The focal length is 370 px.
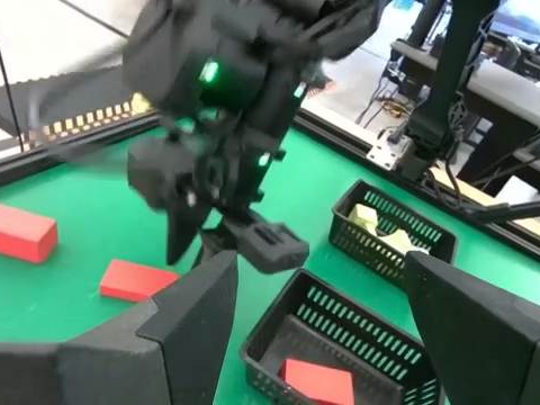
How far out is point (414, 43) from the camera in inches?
41.07

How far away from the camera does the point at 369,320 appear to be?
0.34m

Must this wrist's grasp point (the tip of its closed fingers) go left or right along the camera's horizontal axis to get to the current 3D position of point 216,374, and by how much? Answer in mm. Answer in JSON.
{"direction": "left", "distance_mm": 28}

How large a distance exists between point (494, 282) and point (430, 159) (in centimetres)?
23.1

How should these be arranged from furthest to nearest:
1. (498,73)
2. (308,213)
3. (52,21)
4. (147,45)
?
(52,21) > (498,73) > (308,213) > (147,45)

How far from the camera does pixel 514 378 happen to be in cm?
5.8

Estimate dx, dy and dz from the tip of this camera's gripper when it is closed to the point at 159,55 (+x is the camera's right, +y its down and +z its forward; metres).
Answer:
(-0.079, -0.106, 0.107)

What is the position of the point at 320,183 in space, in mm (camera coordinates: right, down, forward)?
(82, -30, 594)

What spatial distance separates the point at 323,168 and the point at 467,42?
0.28 metres

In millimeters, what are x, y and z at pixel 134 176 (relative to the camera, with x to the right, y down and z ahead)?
(-94, -18, 258)

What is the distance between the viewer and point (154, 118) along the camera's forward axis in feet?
1.85

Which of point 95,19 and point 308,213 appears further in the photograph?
point 95,19

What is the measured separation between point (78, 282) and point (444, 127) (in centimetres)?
54.0

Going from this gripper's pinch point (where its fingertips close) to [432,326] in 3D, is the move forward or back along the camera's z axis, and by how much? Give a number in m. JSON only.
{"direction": "back", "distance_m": 0.023}

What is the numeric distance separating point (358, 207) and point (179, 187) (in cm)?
32.5

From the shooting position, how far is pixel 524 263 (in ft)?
1.97

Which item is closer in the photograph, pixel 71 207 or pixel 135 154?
pixel 135 154

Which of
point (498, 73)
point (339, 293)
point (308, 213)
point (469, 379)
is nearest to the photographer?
point (469, 379)

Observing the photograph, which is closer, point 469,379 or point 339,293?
point 469,379

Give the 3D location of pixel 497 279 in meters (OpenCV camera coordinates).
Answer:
(0.351, 0.119, 0.542)

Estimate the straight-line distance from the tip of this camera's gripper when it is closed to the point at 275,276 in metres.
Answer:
0.32

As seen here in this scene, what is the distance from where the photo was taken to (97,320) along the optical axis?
321 millimetres

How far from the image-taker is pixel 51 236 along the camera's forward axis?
34.5 centimetres

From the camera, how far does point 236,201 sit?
29.2 cm

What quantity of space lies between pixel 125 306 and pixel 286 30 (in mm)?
271

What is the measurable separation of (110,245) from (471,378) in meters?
0.37

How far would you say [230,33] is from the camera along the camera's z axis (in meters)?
0.23
